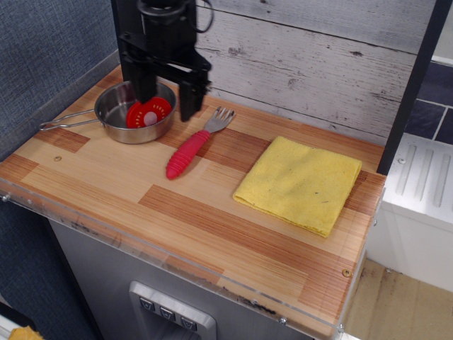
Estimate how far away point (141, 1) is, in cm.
36.6
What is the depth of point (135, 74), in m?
0.427
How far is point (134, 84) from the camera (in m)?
0.439
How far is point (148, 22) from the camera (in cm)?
37.9
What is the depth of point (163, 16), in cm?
36.1
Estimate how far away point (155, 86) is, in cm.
46.2
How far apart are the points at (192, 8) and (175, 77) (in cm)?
6.5
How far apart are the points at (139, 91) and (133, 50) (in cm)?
4.2
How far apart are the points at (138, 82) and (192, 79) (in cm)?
6.7
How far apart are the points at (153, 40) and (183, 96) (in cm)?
5.7
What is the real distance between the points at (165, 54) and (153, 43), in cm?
1.4
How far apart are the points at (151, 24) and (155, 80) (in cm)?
8.6
